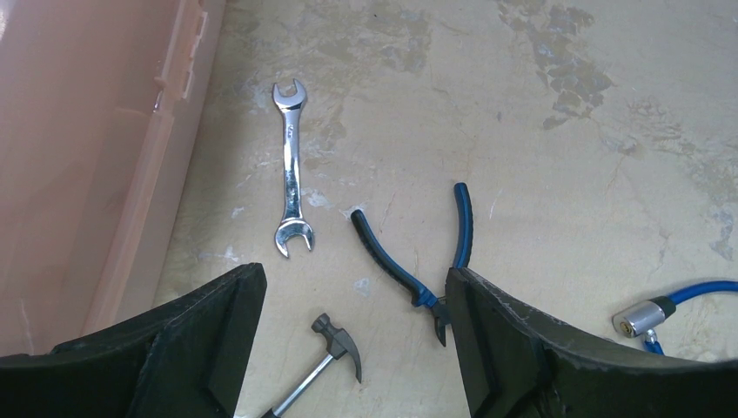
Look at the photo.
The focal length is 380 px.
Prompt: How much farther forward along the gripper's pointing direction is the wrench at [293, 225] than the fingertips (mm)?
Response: Around 139 millimeters.

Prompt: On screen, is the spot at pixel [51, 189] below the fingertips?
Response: No.

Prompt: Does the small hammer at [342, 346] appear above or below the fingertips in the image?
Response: Below.

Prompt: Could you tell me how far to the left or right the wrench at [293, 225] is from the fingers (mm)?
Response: Left 66 millimeters.

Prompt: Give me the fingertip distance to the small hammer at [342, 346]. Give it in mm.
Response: Around 195 millimeters.

